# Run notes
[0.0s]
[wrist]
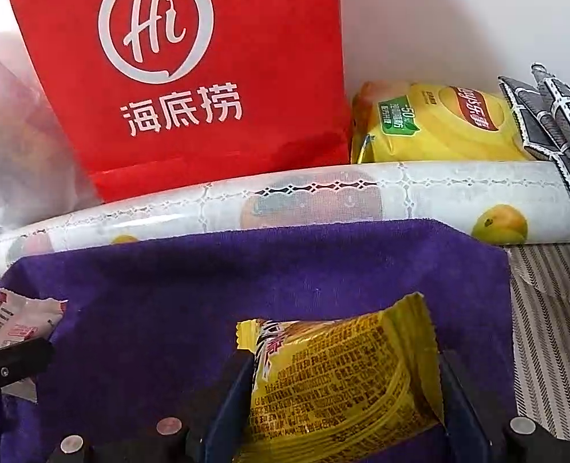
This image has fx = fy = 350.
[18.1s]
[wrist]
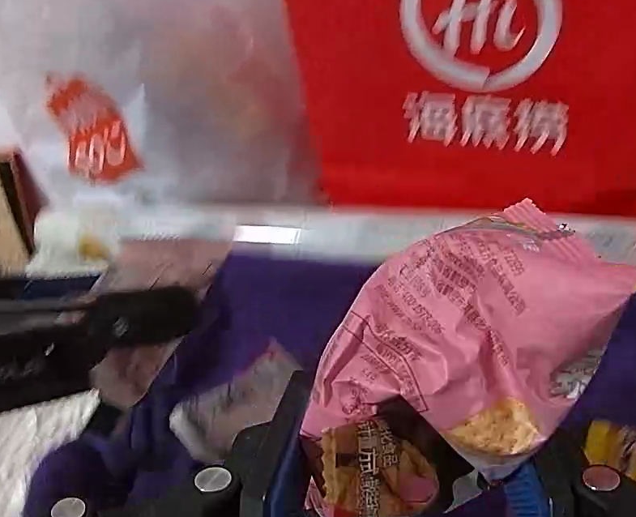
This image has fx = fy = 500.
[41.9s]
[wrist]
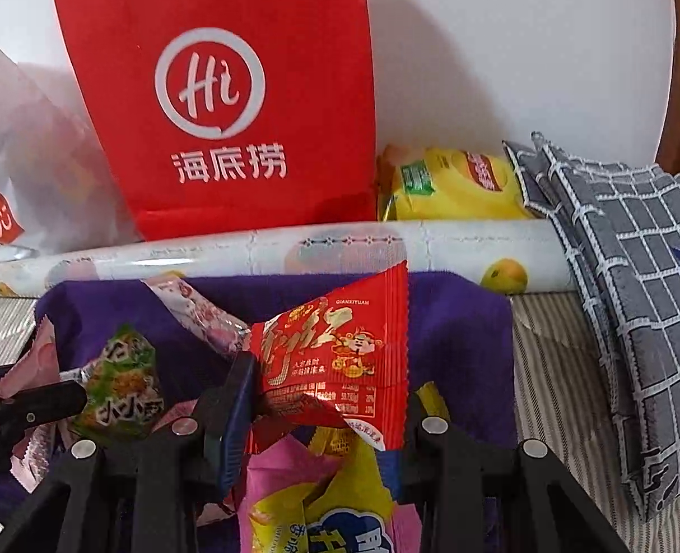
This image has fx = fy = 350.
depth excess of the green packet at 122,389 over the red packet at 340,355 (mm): 61
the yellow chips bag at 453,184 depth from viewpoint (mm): 282
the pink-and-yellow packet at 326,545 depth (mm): 85
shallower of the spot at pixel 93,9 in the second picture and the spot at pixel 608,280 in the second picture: spot at pixel 608,280 in the second picture
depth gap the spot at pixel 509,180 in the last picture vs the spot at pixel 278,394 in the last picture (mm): 204
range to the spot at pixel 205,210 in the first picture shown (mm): 213
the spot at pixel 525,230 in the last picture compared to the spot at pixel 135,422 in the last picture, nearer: spot at pixel 135,422 in the last picture
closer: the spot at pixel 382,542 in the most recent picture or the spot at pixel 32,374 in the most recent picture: spot at pixel 382,542 in the most recent picture
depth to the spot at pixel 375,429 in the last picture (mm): 71
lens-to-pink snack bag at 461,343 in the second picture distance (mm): 81
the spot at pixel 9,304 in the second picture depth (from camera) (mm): 121
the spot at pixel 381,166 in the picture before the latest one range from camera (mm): 314
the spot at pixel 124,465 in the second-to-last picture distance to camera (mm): 221
